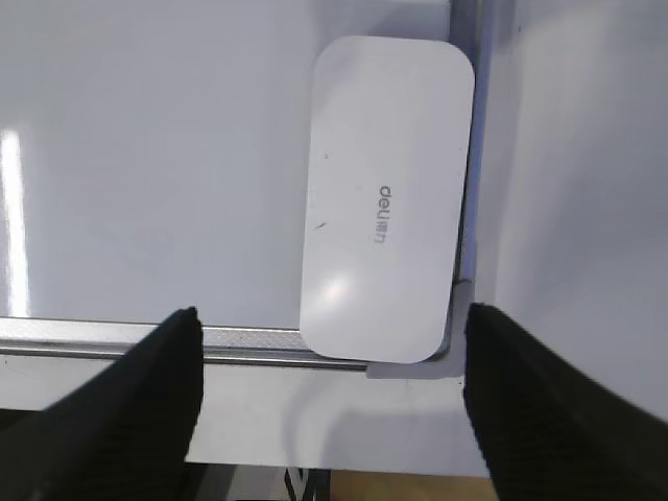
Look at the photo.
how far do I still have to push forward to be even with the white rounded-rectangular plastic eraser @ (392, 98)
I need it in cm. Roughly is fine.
The white rounded-rectangular plastic eraser: 11 cm.
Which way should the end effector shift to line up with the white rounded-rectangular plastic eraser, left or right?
Hmm, right.
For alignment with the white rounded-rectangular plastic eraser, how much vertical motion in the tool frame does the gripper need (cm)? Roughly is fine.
Offset is 4 cm up.
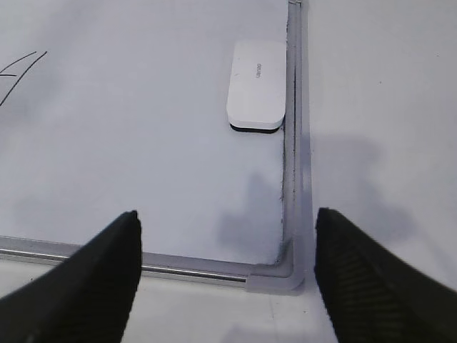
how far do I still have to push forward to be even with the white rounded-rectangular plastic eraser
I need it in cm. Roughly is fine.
The white rounded-rectangular plastic eraser: 27 cm.
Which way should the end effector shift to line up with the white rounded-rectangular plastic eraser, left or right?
Hmm, right.
